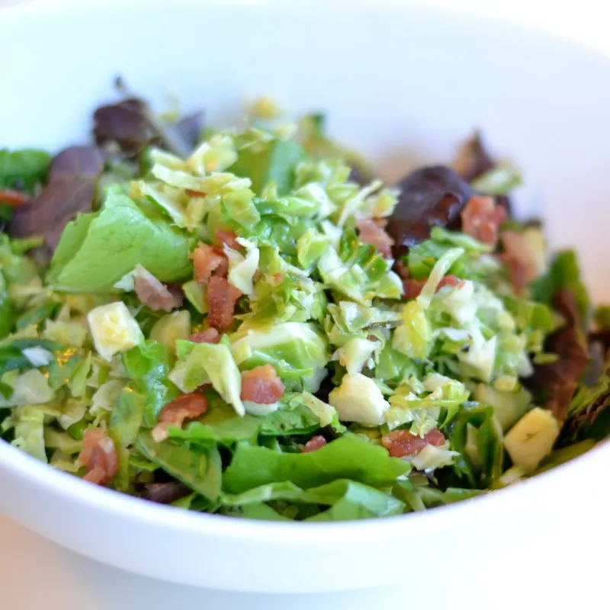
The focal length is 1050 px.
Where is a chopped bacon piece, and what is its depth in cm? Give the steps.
Position in the image: (419, 284)
Edge pixels: (399, 276), (457, 284)
Apparent span = √((457 − 399)² + (284 − 276)²) = 59 px
Real span ≈ 1.8 cm
Depth = focal length × real span / apparent span = 1050 × 1.8 / 59 = 32.0 cm
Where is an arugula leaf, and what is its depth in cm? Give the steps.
Position in the image: (313, 465)
Edge pixels: (225, 471), (408, 463)
Apparent span = √((408 − 225)² + (471 − 463)²) = 183 px
Real span ≈ 4.8 cm
Depth = focal length × real span / apparent span = 1050 × 4.8 / 183 = 27.5 cm
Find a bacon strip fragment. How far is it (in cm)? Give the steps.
Position in the image: (410, 441)
Edge pixels: (383, 444), (444, 438)
Apparent span = √((444 − 383)² + (444 − 438)²) = 61 px
Real span ≈ 1.7 cm
Depth = focal length × real span / apparent span = 1050 × 1.7 / 61 = 29.3 cm
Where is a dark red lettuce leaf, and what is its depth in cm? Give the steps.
Position in the image: (566, 364)
Edge pixels: (557, 418), (573, 295)
Apparent span = √((573 − 557)² + (418 − 295)²) = 124 px
Real span ≈ 4.1 cm
Depth = focal length × real span / apparent span = 1050 × 4.1 / 124 = 34.7 cm
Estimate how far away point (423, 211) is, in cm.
34.2
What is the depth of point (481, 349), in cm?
32.0
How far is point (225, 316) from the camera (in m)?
0.30
